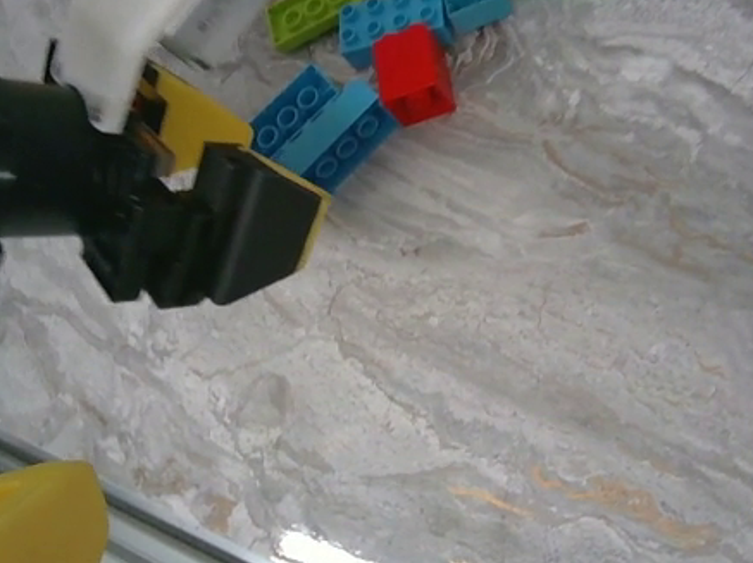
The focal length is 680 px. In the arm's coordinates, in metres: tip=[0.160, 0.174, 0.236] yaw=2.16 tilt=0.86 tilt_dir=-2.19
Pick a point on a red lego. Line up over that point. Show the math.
Red lego: pixel (410, 61)
Where the gripper would land: (627, 476)
Error right in the picture ≈ -0.083 m
Error up in the picture ≈ 0.206 m
Picture right, in the arm's axes = (cos(yaw), sin(yaw)) = (cos(2.16), sin(2.16)) = (-0.556, 0.831)
Picture up, in the arm's axes = (-sin(yaw), cos(yaw)) = (-0.831, -0.556)
Move = error right × picture right + error up × picture up = -0.083 × (-0.556, 0.831) + 0.206 × (-0.831, -0.556) = (-0.125, -0.184) m
Target = tip + move = (0.160, 0.174) + (-0.125, -0.184) = (0.035, -0.010) m
Distance to move = √((-0.125)² + (-0.184)²) = 0.222 m
Lined up before the move (within 0.02 m)? 0.222 ≥ 0.02, so no
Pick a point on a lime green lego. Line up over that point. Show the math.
Lime green lego: pixel (304, 16)
Where the gripper would land: (627, 476)
Error right in the picture ≈ -0.162 m
Error up in the picture ≈ 0.271 m
Picture right, in the arm's axes = (cos(yaw), sin(yaw)) = (cos(2.16), sin(2.16)) = (-0.556, 0.831)
Picture up, in the arm's axes = (-sin(yaw), cos(yaw)) = (-0.831, -0.556)
Move = error right × picture right + error up × picture up = -0.162 × (-0.556, 0.831) + 0.271 × (-0.831, -0.556) = (-0.135, -0.285) m
Target = tip + move = (0.160, 0.174) + (-0.135, -0.285) = (0.025, -0.111) m
Distance to move = √((-0.135)² + (-0.285)²) = 0.315 m
Lined up before the move (within 0.02 m)? 0.315 ≥ 0.02, so no
